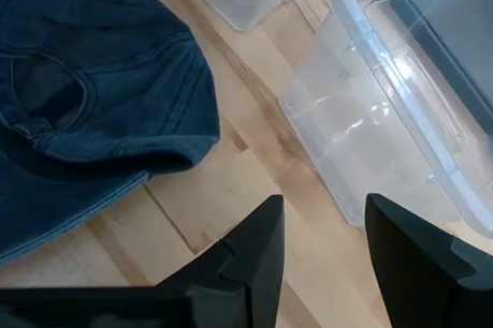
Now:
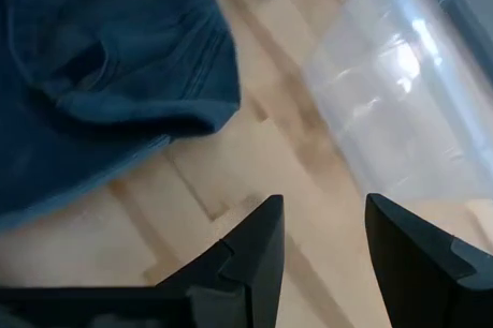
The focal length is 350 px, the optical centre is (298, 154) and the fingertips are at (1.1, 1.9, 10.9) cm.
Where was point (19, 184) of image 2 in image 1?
out of view
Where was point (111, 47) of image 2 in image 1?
[88, 86]
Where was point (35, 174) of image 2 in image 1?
[10, 216]
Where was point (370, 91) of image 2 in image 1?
[346, 117]
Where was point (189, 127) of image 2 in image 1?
[168, 162]
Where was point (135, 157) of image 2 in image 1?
[114, 195]
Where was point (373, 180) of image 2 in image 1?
[354, 204]
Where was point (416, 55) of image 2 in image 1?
[384, 84]
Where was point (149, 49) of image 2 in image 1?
[127, 87]
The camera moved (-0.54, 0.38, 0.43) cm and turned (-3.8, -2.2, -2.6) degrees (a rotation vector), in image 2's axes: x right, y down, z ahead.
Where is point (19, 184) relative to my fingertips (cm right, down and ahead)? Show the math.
Same point in image 1: out of view, so can't triangulate
Estimated depth ≈ 19.6 cm
Right of the camera ≈ -15.9 cm
Down from the camera ≈ 1.7 cm
From the fingertips = (right, down, depth) - fingertips = (-15.9, 1.7, 19.6) - (1.1, 1.9, 10.9) = (-17.0, -0.2, 8.7) cm
Between the fingers? no
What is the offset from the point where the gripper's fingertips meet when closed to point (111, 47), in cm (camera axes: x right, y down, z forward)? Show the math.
Same point in image 1: (88, 86)
Lens distortion: small
Without the rotation = (88, 86) rotated by (3.8, 2.2, 2.6) degrees = (106, 54)
Parallax in y = 54 - 47 = 7 px, too small to triangulate
Estimated depth ≈ 24.6 cm
Right of the camera ≈ -13.3 cm
Down from the camera ≈ -7.6 cm
From the fingertips = (right, down, depth) - fingertips = (-13.3, -7.6, 24.6) - (1.1, 1.9, 10.9) = (-14.4, -9.5, 13.7) cm
Between the fingers? no
